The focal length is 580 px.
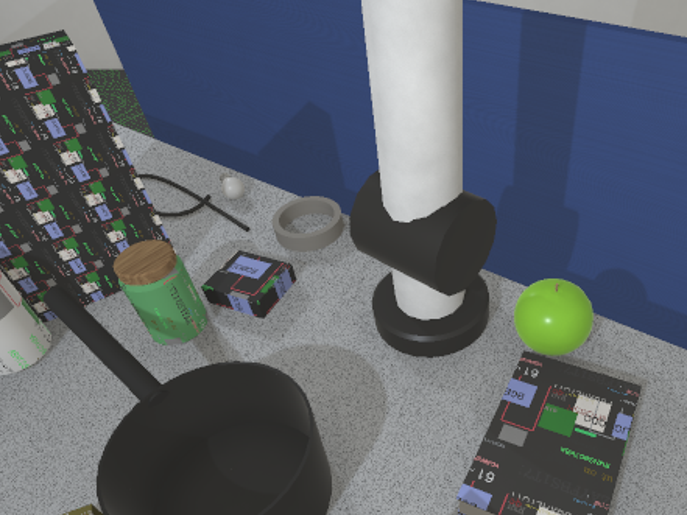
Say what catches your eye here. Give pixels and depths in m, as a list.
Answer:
- pot (207, 464): 0.583 m
- box (250, 283): 0.736 m

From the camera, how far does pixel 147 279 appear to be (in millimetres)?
651

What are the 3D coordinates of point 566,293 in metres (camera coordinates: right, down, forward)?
(0.228, 0.036, 0.568)

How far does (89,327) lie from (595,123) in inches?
28.46

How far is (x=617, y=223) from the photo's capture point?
92.4cm

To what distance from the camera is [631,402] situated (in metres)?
0.51

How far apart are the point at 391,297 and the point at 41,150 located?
0.40 m

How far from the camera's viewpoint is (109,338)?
589mm

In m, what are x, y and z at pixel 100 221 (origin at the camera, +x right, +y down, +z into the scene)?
(-0.276, -0.039, 0.751)

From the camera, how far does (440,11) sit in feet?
1.43

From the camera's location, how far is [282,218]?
85.2cm

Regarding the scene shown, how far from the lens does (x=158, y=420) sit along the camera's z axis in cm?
55.7

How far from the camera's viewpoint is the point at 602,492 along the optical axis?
45.2 cm
